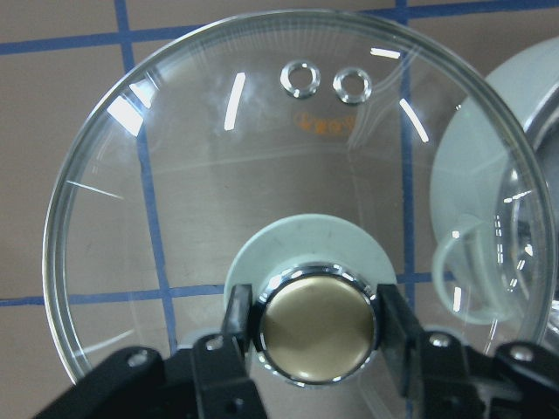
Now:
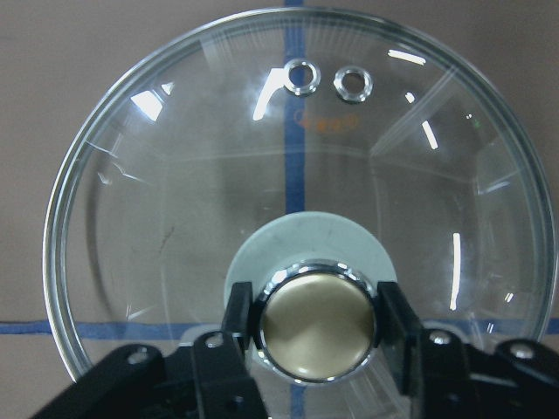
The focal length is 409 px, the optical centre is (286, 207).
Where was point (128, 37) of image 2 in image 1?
[36, 146]
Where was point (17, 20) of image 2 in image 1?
out of view
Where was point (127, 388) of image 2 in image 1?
on the gripper
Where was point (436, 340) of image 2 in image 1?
on the gripper
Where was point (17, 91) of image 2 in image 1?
out of view
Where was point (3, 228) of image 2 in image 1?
out of view
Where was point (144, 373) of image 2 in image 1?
on the gripper
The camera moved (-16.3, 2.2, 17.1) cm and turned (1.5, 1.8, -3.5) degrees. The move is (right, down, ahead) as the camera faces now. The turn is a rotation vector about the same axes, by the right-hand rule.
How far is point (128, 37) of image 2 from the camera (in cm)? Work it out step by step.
Same point in image 1: (36, 146)
Lens distortion: small
With the camera's turn undone = (36, 146) rotated by (-1.5, -1.8, 3.5) degrees = (23, 140)
Disparity in x = 23 - 128 = -105 px
Pixels from centre = 23 - 286 = -263 px
Depth = (focal length * move right - pixels from centre * move ahead) / disparity = (409 * (-16.3) - (-263) * 17.1) / (-105) = (-6666.7 - (-4497.3)) / (-105) = -2169.4 / (-105) = 20.7 cm
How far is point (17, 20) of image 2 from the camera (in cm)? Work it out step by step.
Same point in image 1: out of view, so can't triangulate
Depth by eye: about 20.2 cm
